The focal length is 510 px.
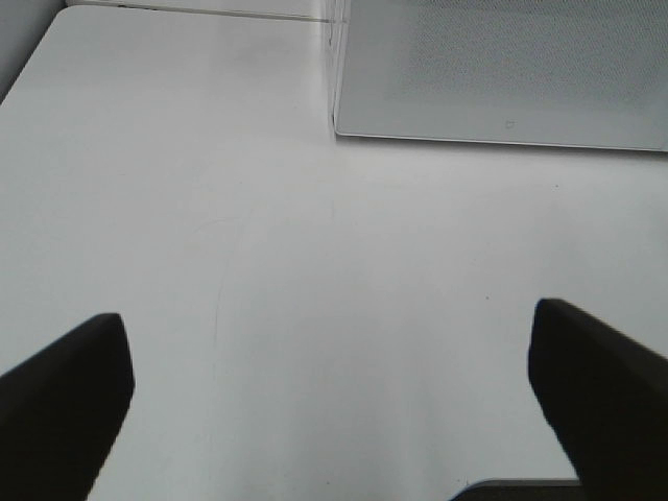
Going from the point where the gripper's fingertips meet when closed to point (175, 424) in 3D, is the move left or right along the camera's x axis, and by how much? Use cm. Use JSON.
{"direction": "left", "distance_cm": 10.2}

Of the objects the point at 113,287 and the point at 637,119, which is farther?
the point at 637,119

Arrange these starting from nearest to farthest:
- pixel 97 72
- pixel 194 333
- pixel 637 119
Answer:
pixel 194 333, pixel 637 119, pixel 97 72

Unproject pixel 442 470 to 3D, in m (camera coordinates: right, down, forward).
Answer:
(0.071, 0.156, 0.334)

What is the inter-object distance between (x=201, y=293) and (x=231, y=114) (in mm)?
229

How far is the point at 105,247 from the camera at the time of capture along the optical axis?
428 millimetres

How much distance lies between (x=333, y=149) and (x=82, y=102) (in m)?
0.27

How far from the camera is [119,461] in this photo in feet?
1.06

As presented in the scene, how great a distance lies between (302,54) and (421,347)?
40.7cm

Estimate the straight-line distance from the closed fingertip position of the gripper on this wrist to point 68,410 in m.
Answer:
0.06

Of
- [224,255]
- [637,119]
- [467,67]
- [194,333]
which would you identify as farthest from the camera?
[637,119]

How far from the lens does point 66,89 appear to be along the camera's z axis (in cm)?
56.1

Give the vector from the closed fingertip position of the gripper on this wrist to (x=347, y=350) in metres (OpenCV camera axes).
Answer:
(0.011, 0.059, 0.263)

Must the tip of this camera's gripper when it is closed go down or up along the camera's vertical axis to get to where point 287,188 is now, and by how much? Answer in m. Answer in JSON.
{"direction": "up", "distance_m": 0.069}

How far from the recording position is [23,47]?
1.961 ft

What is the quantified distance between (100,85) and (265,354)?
0.38 metres

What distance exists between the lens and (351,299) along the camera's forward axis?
0.41m

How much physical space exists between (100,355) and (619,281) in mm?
447

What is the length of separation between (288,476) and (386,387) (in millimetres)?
89

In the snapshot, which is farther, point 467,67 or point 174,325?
point 467,67

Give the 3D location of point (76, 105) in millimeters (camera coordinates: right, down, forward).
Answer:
(-267, -127, 544)

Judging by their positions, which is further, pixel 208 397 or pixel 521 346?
pixel 521 346

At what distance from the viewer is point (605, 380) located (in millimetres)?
94

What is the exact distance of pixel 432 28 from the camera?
442mm

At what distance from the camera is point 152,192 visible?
0.47 m

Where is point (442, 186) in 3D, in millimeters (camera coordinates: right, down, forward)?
(107, -41, 504)

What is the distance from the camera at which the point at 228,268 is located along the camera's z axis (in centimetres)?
42.3
